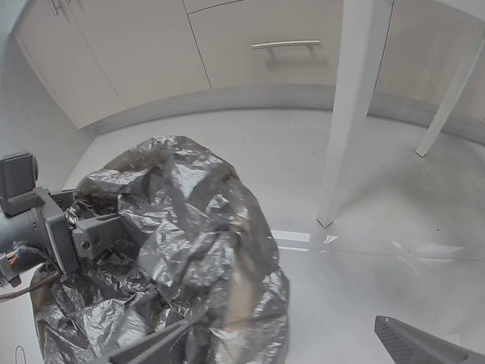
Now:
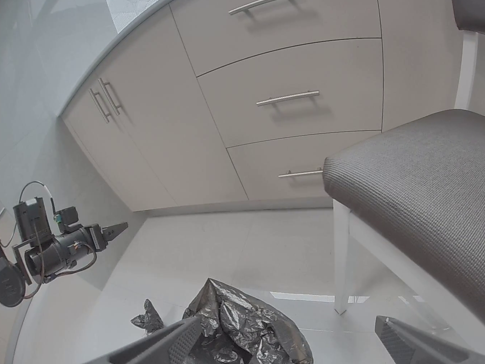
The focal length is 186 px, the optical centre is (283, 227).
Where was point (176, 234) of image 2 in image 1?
[124, 146]
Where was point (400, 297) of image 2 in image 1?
[403, 213]
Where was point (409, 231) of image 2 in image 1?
moved
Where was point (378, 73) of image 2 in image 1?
out of view
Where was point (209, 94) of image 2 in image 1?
out of view
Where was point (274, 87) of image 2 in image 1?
out of view
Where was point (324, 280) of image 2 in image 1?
[303, 184]
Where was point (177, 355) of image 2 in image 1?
on the gripper
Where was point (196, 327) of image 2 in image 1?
on the gripper
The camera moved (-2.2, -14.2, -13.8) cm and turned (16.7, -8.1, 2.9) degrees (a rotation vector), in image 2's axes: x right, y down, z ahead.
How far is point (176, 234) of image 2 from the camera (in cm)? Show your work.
In image 1: (124, 146)
Lens distortion: too large to triangulate
Estimated depth ≈ 85.5 cm
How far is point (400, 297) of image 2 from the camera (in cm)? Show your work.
In image 1: (403, 213)
Lens distortion: too large to triangulate
Estimated depth ≈ 45.9 cm
